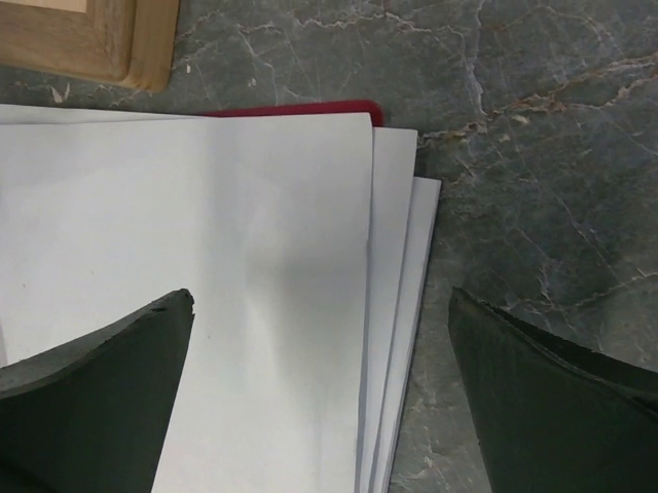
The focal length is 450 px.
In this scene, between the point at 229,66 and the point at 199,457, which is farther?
the point at 199,457

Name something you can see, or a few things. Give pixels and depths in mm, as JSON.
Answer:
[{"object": "files", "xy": [197, 205], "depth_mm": 183}]

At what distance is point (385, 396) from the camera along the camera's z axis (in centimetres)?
16.7

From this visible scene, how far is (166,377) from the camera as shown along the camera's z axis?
0.12 meters

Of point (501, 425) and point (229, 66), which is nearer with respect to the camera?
point (501, 425)

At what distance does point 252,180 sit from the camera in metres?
0.17

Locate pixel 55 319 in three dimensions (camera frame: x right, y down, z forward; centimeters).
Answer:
(-14.0, 3.8, 22.3)

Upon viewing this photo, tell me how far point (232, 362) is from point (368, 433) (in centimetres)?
6.4

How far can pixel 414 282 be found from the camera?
6.20 inches

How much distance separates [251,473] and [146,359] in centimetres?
11.1

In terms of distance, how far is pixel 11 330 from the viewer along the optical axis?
0.23 metres

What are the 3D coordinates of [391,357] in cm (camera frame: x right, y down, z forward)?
(2.3, 4.1, 16.4)

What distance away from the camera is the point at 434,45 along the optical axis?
0.476 feet

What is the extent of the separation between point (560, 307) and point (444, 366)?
0.142 ft

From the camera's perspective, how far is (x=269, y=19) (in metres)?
0.16

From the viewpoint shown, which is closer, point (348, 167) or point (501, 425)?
point (501, 425)

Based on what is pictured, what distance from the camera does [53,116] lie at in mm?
205

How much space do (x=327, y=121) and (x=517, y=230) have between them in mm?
75
